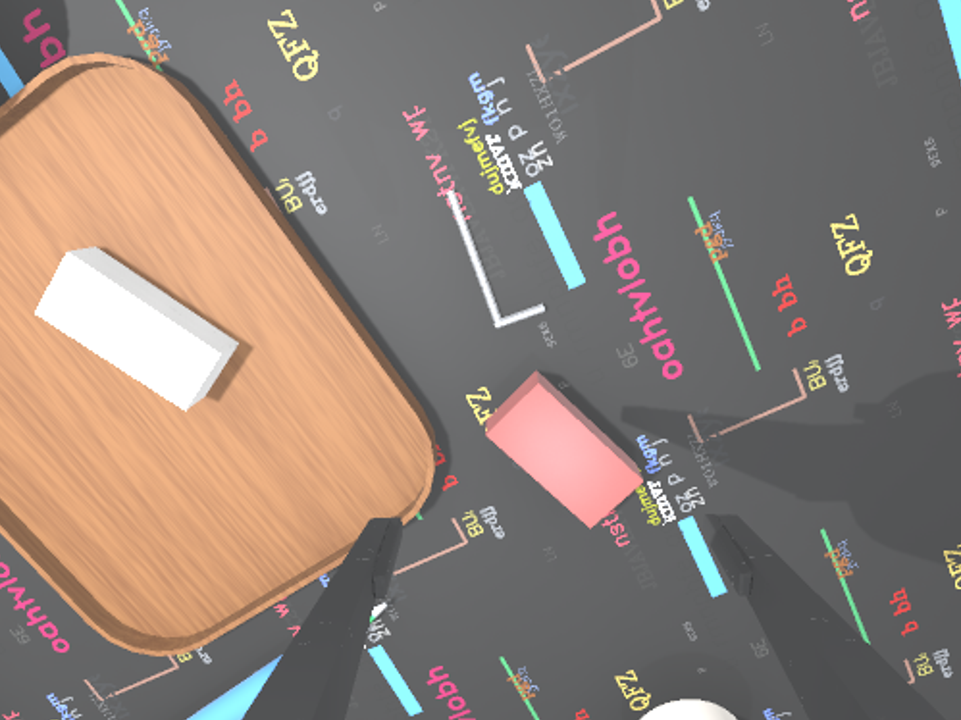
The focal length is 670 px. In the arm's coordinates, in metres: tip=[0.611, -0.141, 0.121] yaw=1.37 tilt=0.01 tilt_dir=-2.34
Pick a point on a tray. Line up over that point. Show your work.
Tray: pixel (79, 430)
Where the gripper would land: (531, 368)
Error right in the picture ≈ -0.184 m
Error up in the picture ≈ -0.023 m
Picture right, in the arm's axes = (cos(yaw), sin(yaw)) = (cos(1.37), sin(1.37)) = (0.199, 0.980)
Picture up, in the arm's axes = (-sin(yaw), cos(yaw)) = (-0.980, 0.199)
Move = error right · picture right + error up · picture up = -0.184 · (0.199, 0.980) + (-0.023) · (-0.980, 0.199) = (-0.014, -0.185) m
Goal = tip + move = (0.611, -0.141) + (-0.014, -0.185) = (0.597, -0.326) m
Distance to move = √((-0.014)² + (-0.185)²) = 0.186 m
Lined up before the move (within 0.02 m)? 0.186 ≥ 0.02, so no
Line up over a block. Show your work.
Block: pixel (563, 449)
Where the gripper would land: (531, 368)
Error right in the picture ≈ 0.012 m
Error up in the picture ≈ -0.027 m
Picture right, in the arm's axes = (cos(yaw), sin(yaw)) = (cos(1.37), sin(1.37)) = (0.199, 0.980)
Picture up, in the arm's axes = (-sin(yaw), cos(yaw)) = (-0.980, 0.199)
Move = error right · picture right + error up · picture up = 0.012 · (0.199, 0.980) + (-0.027) · (-0.980, 0.199) = (0.029, 0.006) m
Goal = tip + move = (0.611, -0.141) + (0.029, 0.006) = (0.640, -0.135) m
Distance to move = √(0.029² + 0.006²) = 0.030 m
Lined up before the move (within 0.02 m)? 0.030 ≥ 0.02, so no
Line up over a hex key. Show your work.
Hex key: pixel (482, 274)
Where the gripper would land: (531, 368)
Error right in the picture ≈ -0.019 m
Error up in the picture ≈ 0.038 m
Picture right, in the arm's axes = (cos(yaw), sin(yaw)) = (cos(1.37), sin(1.37)) = (0.199, 0.980)
Picture up, in the arm's axes = (-sin(yaw), cos(yaw)) = (-0.980, 0.199)
Move = error right · picture right + error up · picture up = -0.019 · (0.199, 0.980) + 0.038 · (-0.980, 0.199) = (-0.041, -0.011) m
Goal = tip + move = (0.611, -0.141) + (-0.041, -0.011) = (0.570, -0.152) m
Distance to move = √((-0.041)² + (-0.011)²) = 0.042 m
Lined up before the move (within 0.02 m)? 0.042 ≥ 0.02, so no
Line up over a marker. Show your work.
Marker: pixel (210, 719)
Where the gripper would land: (531, 368)
Error right in the picture ≈ -0.144 m
Error up in the picture ≈ -0.159 m
Picture right, in the arm's axes = (cos(yaw), sin(yaw)) = (cos(1.37), sin(1.37)) = (0.199, 0.980)
Picture up, in the arm's axes = (-sin(yaw), cos(yaw)) = (-0.980, 0.199)
Move = error right · picture right + error up · picture up = -0.144 · (0.199, 0.980) + (-0.159) · (-0.980, 0.199) = (0.127, -0.173) m
Goal = tip + move = (0.611, -0.141) + (0.127, -0.173) = (0.738, -0.314) m
Distance to move = √(0.127² + (-0.173)²) = 0.215 m
Lined up before the move (within 0.02 m)? 0.215 ≥ 0.02, so no
